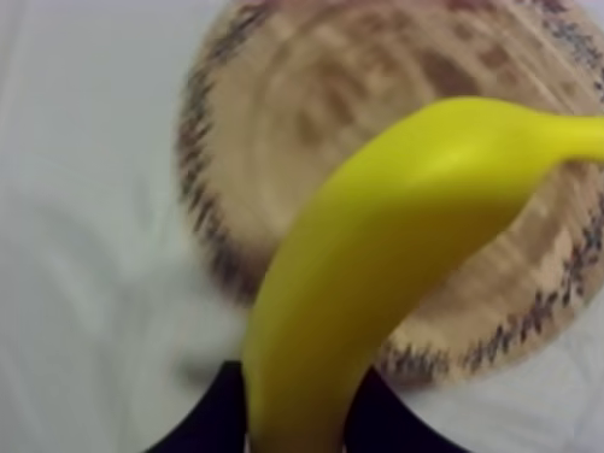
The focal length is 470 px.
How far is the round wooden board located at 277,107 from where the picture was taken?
From where the picture was taken, the round wooden board located at 277,107 is about 33.4 cm away.
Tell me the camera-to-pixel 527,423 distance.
Relative to the camera, pixel 527,423 sits at a depth of 32.1 cm.
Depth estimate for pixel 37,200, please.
Relative to the camera, pixel 37,200 sits at a depth of 39.7 cm.
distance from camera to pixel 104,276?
The distance between the lens and pixel 104,276 is 40.1 cm.
